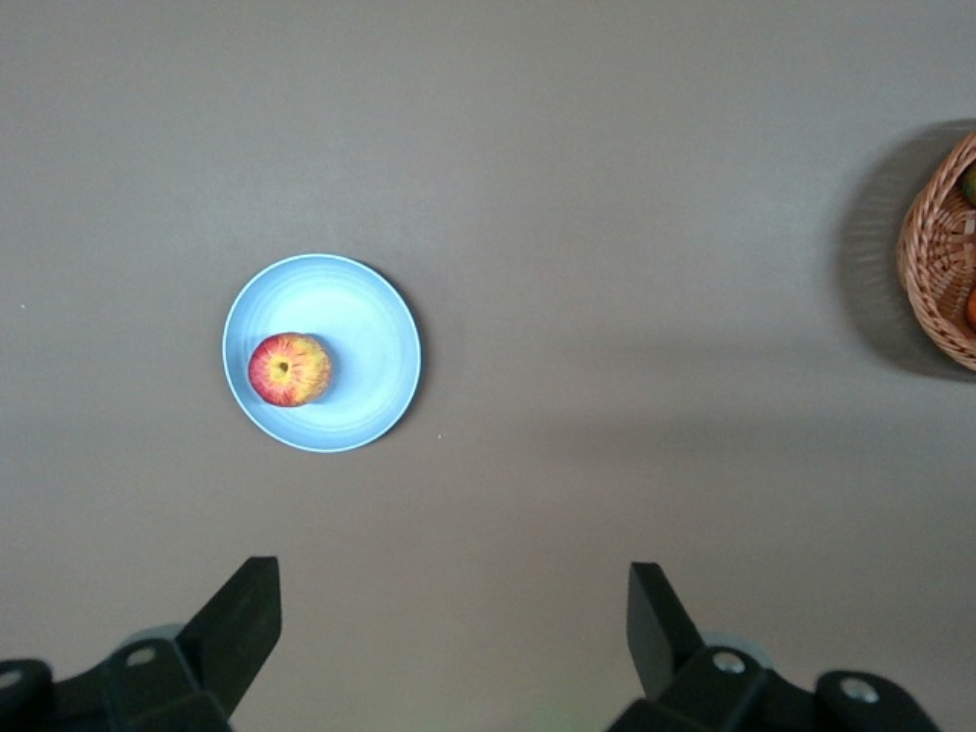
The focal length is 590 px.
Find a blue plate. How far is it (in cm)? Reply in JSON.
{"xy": [327, 296], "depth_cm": 59.6}
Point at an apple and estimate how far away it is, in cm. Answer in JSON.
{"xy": [290, 369], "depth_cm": 55.1}
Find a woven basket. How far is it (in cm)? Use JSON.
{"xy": [937, 243], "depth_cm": 55.1}
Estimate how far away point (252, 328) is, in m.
0.596
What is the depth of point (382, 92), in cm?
56.9
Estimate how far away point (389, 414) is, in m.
0.601
